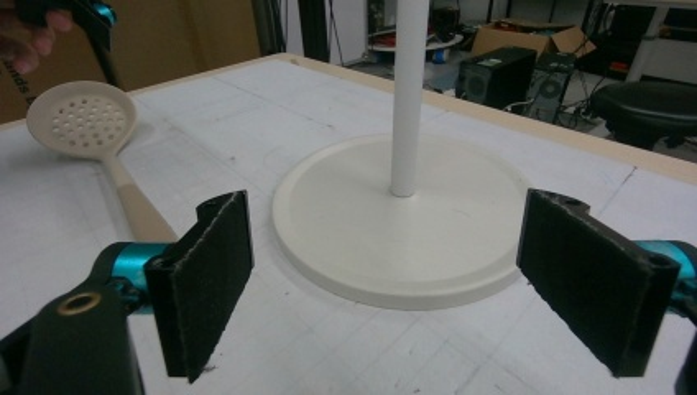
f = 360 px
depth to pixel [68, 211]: 12.1 inches
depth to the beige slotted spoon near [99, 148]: 15.3 inches
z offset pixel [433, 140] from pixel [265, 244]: 3.4 inches
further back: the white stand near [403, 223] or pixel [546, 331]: The white stand near [403, 223]
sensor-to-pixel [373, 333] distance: 7.6 inches
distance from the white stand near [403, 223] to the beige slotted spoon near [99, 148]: 13.8 inches
